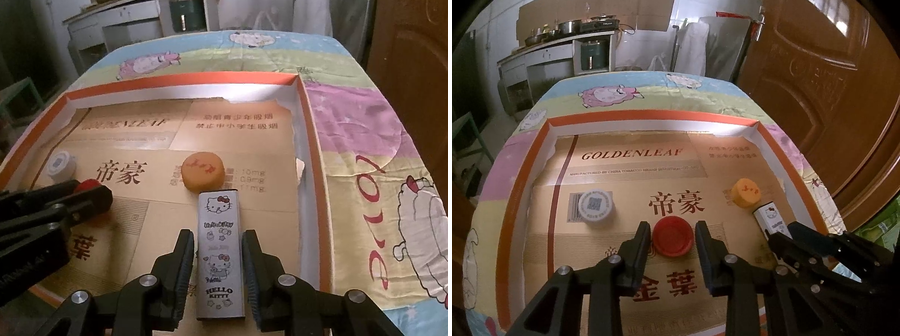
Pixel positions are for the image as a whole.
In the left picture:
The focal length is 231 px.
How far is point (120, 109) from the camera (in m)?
0.250
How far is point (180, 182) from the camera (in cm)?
16.6
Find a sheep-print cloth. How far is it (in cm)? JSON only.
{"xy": [372, 153], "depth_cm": 17.3}
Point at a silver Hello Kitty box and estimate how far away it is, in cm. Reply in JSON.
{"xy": [220, 253], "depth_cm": 11.9}
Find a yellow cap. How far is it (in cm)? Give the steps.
Position in the image: (203, 170)
Edge pixels: (181, 177), (224, 167)
Size in the image = sqrt((224 - 181)**2 + (177 - 167)**2) = 44 px
Real size ~ 3.0 cm
Distance = focal length * real size / size in the image = 231 * 3.0 / 44 = 15.8 cm
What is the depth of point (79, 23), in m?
1.267
